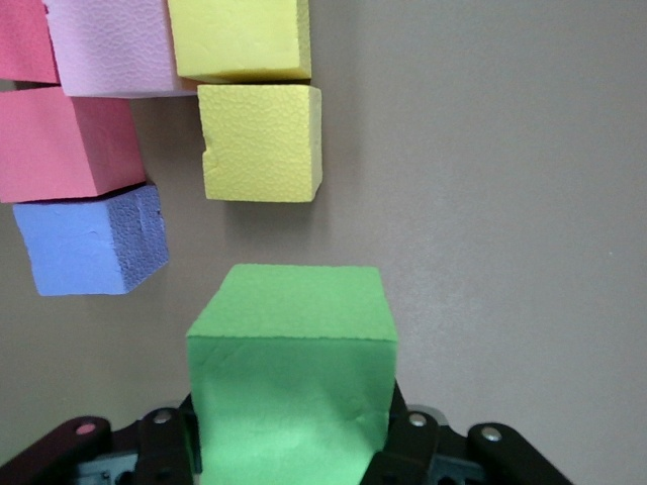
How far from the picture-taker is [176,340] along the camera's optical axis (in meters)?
0.315

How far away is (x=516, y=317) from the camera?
28.9 centimetres

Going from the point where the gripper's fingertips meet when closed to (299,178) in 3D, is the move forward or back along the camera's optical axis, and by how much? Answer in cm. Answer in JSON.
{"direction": "forward", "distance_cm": 4.4}

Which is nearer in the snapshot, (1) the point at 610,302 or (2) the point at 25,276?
(1) the point at 610,302

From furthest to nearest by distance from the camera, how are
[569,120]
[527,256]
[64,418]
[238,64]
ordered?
1. [64,418]
2. [527,256]
3. [569,120]
4. [238,64]

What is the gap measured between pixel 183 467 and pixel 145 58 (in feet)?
0.618

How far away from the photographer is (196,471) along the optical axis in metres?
0.119

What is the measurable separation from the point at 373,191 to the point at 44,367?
12.40 inches

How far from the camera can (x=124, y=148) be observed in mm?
251

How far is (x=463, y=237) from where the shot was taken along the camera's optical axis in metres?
0.273

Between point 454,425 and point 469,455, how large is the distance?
246 millimetres

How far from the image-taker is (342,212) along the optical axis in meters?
0.274

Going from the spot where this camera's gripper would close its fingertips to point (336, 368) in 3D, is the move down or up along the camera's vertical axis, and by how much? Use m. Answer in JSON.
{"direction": "up", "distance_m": 0.028}

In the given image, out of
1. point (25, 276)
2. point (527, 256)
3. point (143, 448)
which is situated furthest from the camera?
point (25, 276)

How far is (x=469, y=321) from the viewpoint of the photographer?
0.960ft

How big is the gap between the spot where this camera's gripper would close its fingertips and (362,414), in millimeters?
56

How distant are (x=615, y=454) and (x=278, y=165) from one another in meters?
0.357

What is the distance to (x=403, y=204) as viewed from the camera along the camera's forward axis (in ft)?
0.882

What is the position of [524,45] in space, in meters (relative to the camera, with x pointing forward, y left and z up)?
(0.233, -0.119, 0.121)

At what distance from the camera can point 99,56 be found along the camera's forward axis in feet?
0.638

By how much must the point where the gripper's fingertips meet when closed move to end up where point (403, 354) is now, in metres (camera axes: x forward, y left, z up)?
(0.141, -0.070, -0.021)

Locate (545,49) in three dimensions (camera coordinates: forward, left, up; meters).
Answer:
(0.233, -0.131, 0.119)

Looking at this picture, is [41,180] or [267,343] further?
[41,180]

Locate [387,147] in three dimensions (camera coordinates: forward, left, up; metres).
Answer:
(0.257, -0.040, 0.066)

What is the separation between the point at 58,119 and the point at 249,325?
0.178 m

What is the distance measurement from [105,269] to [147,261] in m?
0.031

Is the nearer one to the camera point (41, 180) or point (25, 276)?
point (41, 180)
